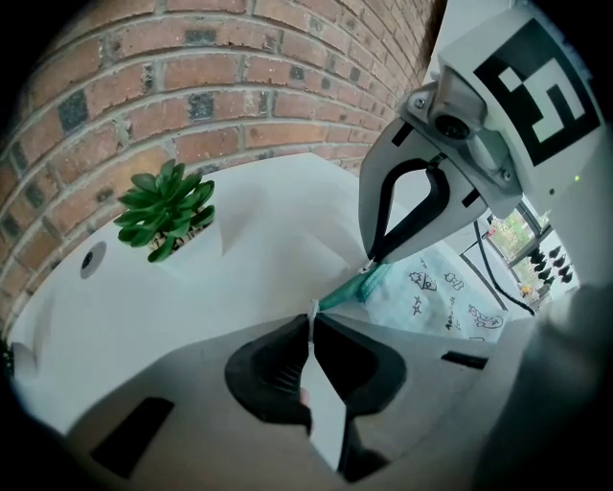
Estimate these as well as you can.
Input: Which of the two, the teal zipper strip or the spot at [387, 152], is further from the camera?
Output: My answer is the teal zipper strip.
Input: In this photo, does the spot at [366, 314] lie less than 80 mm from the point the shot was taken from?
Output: No
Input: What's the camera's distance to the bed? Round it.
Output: I can't answer that: there isn't a bed in the photo.
